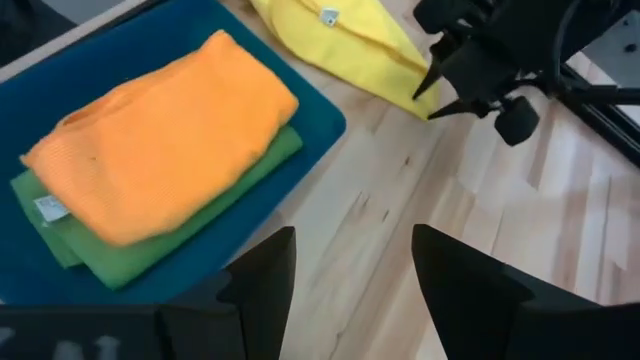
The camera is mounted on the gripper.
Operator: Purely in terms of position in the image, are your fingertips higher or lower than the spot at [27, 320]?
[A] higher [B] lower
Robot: [A]
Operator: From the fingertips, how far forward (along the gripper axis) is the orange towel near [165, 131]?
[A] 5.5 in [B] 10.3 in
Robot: [A]
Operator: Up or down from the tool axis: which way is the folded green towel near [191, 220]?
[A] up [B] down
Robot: [B]
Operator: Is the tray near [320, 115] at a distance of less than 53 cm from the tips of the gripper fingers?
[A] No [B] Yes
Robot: [B]
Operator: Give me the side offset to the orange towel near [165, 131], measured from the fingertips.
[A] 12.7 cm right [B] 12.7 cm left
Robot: [B]
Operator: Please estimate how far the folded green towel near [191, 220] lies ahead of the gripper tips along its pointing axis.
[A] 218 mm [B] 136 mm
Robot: [B]
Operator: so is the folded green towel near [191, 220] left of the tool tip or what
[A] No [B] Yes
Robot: [B]
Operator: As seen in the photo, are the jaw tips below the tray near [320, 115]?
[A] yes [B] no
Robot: [A]
